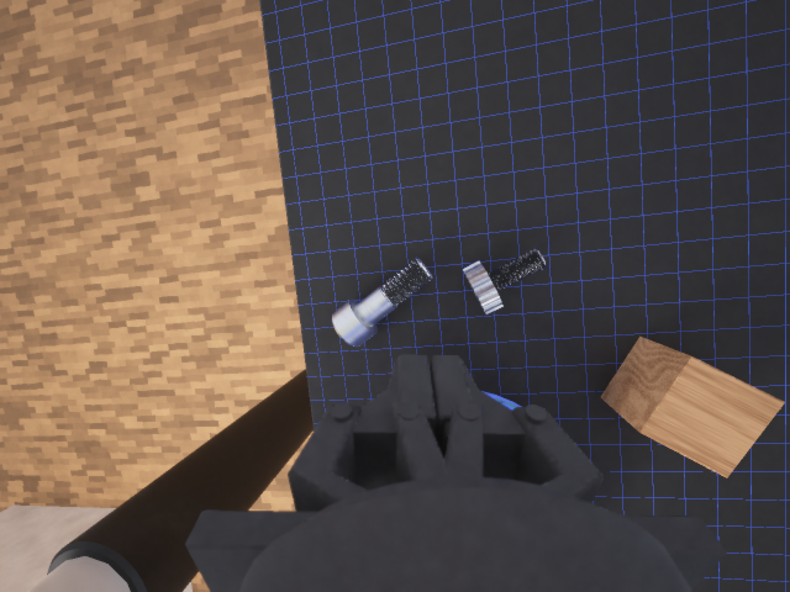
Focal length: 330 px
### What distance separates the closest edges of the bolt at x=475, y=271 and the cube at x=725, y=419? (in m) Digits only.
0.065

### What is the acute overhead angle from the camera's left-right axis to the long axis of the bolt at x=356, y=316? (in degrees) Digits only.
38

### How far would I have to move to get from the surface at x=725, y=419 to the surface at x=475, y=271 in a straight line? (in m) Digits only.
0.122

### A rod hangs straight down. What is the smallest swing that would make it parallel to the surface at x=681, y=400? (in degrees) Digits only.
90

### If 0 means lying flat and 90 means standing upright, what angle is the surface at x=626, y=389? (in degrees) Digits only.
90

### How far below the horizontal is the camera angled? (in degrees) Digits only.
79

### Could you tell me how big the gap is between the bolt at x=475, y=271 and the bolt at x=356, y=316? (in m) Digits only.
0.016

